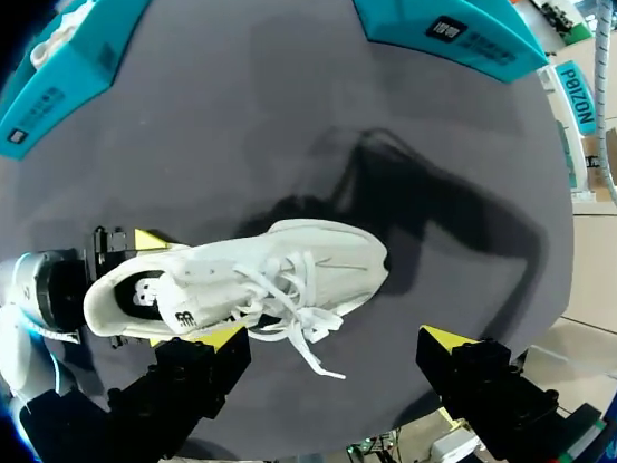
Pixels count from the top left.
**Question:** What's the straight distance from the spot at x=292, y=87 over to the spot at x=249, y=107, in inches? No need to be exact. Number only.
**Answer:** 2

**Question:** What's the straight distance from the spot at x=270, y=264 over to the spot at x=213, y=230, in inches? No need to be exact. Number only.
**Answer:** 4

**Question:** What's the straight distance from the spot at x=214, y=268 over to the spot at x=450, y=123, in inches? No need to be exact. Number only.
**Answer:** 14

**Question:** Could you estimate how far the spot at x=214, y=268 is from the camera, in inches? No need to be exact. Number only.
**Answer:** 6

